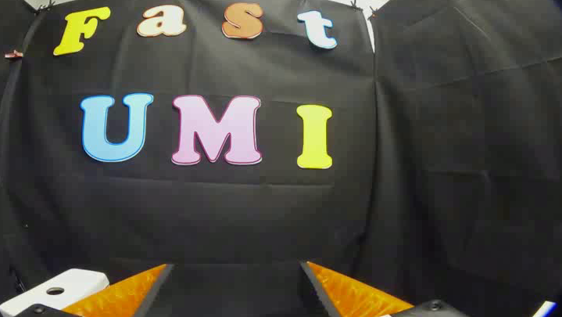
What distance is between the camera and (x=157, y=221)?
2.877 ft

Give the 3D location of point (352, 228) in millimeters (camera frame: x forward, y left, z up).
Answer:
(1086, -335, -362)

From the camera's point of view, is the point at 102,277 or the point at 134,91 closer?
the point at 102,277

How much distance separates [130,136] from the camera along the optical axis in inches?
34.11

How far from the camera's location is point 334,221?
41.87 inches

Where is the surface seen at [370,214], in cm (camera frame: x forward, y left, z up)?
(109.4, -42.5, -29.2)

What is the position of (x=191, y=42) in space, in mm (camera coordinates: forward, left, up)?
(963, 383, 599)

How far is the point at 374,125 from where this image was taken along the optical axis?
112.6cm

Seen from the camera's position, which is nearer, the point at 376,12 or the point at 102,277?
the point at 102,277

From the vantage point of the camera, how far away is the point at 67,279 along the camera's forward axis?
1.395ft

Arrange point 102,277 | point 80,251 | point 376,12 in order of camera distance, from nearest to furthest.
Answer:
point 102,277 → point 80,251 → point 376,12

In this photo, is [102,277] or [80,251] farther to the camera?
[80,251]

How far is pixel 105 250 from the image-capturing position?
0.808m

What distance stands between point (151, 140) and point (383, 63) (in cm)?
114.6

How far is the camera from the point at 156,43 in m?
0.920

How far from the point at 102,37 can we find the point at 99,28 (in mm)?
80

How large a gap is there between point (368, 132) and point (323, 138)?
0.237m

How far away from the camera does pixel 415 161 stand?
91.2 centimetres

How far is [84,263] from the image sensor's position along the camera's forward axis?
77.1cm

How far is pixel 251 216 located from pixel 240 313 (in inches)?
22.65

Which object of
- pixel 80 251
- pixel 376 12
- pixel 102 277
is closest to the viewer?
pixel 102 277

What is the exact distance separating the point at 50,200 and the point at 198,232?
0.704 metres

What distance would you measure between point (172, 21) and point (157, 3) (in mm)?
195
